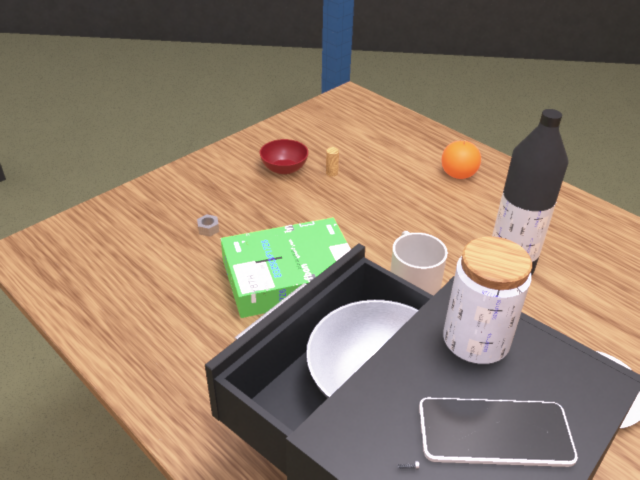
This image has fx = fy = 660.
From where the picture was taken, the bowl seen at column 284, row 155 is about 57.5 in away.
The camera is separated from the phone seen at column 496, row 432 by 25.9 in.
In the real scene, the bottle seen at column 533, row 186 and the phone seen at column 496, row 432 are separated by 20.1 in, point to point.
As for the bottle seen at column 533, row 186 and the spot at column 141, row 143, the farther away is the spot at column 141, row 143.
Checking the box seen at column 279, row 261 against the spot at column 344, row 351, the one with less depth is the spot at column 344, row 351.
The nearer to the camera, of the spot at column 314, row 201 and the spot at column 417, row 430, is the spot at column 417, row 430.
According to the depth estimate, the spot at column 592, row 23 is 147.2 in from the camera.
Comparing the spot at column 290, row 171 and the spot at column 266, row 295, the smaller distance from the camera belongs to the spot at column 266, row 295.
